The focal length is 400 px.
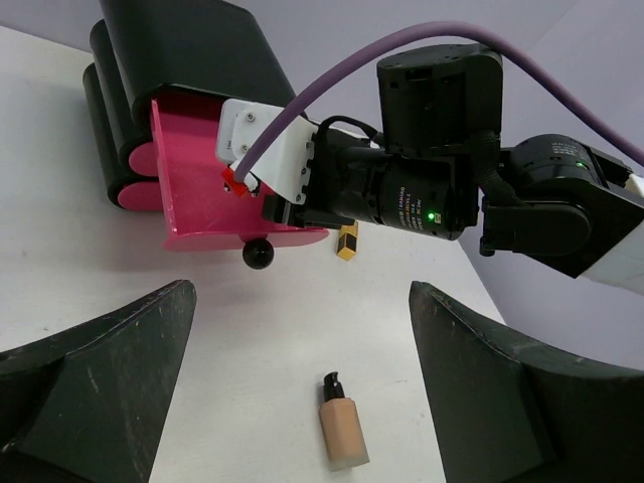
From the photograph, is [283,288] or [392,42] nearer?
[392,42]

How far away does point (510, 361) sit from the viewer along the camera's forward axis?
7.3 centimetres

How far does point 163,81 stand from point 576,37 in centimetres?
80.5

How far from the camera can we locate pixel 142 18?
377 millimetres

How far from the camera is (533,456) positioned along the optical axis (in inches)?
2.62

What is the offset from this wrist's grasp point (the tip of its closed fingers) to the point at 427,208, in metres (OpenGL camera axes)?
(0.077, 0.040, -0.102)

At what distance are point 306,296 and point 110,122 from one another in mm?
312

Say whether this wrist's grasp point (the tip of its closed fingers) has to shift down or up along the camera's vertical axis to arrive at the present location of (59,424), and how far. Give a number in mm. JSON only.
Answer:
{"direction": "down", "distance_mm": 17}

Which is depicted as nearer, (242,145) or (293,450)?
(242,145)

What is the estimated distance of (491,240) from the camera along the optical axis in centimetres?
23.6

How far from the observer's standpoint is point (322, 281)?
571 mm

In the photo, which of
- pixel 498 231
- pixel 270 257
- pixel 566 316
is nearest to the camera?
pixel 498 231

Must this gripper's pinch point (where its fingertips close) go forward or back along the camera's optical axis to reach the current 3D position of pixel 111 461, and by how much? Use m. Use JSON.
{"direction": "back", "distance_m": 0.057}

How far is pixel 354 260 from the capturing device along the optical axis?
0.638 m

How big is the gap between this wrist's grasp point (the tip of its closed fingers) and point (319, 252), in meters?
0.455

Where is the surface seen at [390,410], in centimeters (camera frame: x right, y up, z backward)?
(9.9, -21.3, -50.8)

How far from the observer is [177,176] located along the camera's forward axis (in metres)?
0.358

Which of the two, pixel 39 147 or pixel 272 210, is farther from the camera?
pixel 39 147

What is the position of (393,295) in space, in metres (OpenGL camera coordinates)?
(0.129, -0.081, -0.642)

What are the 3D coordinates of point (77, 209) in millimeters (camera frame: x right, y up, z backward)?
(-259, 39, -430)

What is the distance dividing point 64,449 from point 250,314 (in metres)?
0.401

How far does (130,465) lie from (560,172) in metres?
0.240

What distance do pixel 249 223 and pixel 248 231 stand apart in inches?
0.56

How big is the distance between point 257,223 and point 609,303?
0.684 m

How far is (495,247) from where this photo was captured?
238mm

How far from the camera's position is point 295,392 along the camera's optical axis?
0.449 metres

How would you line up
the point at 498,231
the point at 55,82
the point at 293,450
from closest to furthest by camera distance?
1. the point at 498,231
2. the point at 293,450
3. the point at 55,82
